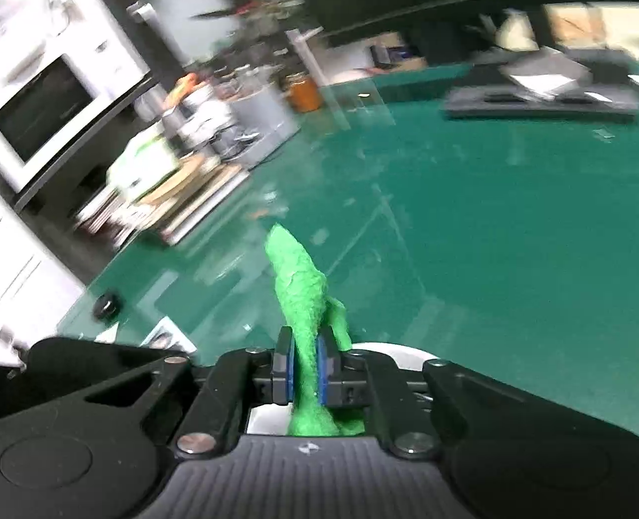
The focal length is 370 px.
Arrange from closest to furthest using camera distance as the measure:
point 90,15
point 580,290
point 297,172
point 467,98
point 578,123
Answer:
point 580,290 < point 578,123 < point 467,98 < point 297,172 < point 90,15

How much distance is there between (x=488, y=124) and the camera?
32.7 centimetres

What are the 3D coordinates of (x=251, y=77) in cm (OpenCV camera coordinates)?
(-10.0, -27.1, 50.1)

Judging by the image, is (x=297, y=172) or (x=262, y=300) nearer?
(x=262, y=300)

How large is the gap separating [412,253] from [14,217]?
0.900 m

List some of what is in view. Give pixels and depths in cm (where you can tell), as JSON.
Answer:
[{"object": "bright green cloth", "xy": [299, 288], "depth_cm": 15.5}, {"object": "bowl", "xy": [388, 350]}]

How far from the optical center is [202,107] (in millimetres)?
550

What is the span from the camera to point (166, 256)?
47.7cm

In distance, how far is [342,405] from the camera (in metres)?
0.094

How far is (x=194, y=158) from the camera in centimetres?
50.3

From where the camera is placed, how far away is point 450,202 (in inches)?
11.07

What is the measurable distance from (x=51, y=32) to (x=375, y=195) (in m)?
1.141

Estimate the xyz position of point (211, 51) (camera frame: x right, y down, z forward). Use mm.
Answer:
(-385, -752, 1150)

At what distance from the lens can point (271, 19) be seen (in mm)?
559

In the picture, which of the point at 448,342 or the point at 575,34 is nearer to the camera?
the point at 448,342

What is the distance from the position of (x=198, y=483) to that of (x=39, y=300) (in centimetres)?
99.1

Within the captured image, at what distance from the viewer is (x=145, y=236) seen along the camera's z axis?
576 millimetres

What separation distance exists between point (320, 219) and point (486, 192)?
0.157 m
